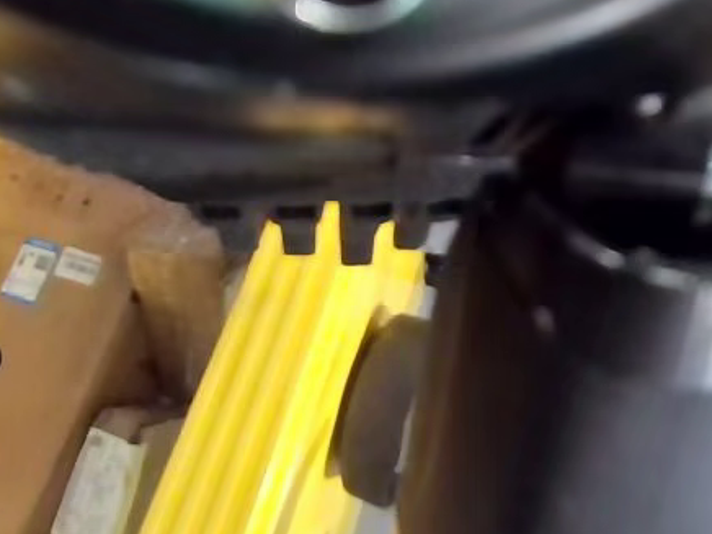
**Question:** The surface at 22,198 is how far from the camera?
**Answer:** 47.9 centimetres

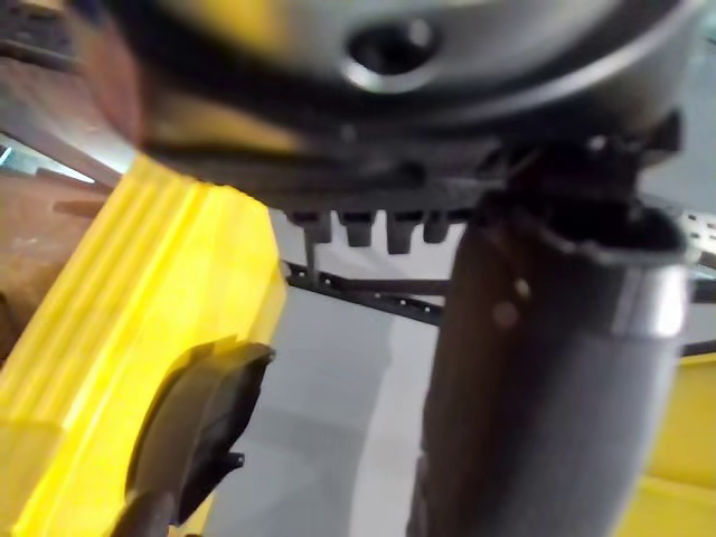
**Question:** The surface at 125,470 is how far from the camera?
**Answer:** 24.1 centimetres

